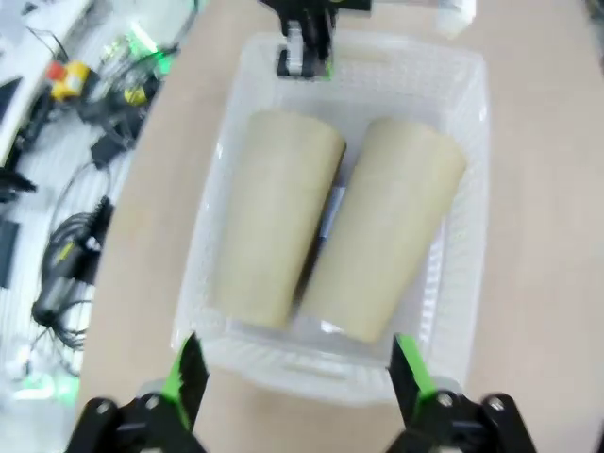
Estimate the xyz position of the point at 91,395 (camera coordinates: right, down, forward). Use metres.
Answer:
(-0.245, 0.181, 0.311)

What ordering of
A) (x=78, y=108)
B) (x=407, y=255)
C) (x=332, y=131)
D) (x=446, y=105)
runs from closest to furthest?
(x=407, y=255) < (x=332, y=131) < (x=446, y=105) < (x=78, y=108)

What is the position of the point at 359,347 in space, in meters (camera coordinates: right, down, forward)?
(0.048, 0.095, 0.286)

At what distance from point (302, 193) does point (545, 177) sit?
0.255 metres

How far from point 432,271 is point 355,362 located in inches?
4.16

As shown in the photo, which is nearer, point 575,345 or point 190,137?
point 575,345

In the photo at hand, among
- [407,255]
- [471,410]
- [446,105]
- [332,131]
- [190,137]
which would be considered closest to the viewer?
[471,410]

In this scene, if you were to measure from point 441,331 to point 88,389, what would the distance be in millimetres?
380

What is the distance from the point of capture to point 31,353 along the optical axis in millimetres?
479

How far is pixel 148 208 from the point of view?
0.348 metres

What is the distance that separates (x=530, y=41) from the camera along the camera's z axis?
31.5 centimetres

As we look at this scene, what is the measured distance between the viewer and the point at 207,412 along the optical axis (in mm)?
291

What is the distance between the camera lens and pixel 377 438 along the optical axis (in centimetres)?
26.5

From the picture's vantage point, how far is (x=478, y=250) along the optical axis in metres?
0.214

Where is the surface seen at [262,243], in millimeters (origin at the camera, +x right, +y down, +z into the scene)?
(-28, 4, 236)

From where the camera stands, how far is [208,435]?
28.6cm

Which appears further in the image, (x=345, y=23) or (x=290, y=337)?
(x=345, y=23)

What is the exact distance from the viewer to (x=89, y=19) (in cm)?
68.0

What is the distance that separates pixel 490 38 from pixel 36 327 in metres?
0.875

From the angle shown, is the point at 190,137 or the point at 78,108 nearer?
the point at 190,137

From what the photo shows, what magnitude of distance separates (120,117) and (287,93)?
37.4 centimetres

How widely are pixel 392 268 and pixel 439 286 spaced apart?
92 millimetres

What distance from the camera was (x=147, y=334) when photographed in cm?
31.8
